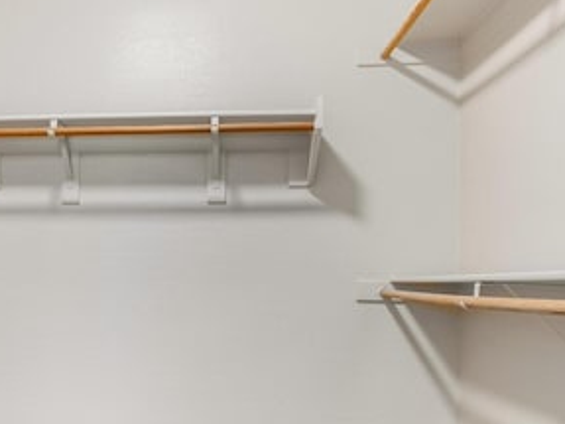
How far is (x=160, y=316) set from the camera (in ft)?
7.16

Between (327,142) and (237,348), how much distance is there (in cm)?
86

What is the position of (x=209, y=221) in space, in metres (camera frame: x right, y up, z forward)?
(-0.29, -0.04, 2.24)

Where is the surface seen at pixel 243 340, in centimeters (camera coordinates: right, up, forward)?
(-16, -50, 221)

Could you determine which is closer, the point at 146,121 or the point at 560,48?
the point at 560,48

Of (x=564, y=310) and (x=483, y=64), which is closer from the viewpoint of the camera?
(x=564, y=310)

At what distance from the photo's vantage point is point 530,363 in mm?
1808

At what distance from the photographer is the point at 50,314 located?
2140 millimetres

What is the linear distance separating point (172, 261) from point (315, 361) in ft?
2.21

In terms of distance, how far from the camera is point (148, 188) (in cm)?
223

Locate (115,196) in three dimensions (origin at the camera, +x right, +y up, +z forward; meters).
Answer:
(-0.66, 0.06, 2.21)

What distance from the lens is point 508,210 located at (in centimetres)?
200

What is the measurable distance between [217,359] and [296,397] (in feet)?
1.09

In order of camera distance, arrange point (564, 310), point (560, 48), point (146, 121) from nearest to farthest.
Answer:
point (564, 310), point (560, 48), point (146, 121)

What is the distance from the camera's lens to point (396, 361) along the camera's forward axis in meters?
2.26

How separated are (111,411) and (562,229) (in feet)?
5.30

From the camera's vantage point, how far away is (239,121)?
6.94ft

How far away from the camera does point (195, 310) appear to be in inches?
86.6

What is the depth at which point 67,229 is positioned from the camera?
2.18 m

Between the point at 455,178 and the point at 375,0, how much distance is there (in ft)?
2.40

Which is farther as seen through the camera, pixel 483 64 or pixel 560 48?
pixel 483 64

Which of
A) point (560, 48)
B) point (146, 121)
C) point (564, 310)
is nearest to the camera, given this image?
point (564, 310)

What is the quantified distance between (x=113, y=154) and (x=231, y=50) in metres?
0.61
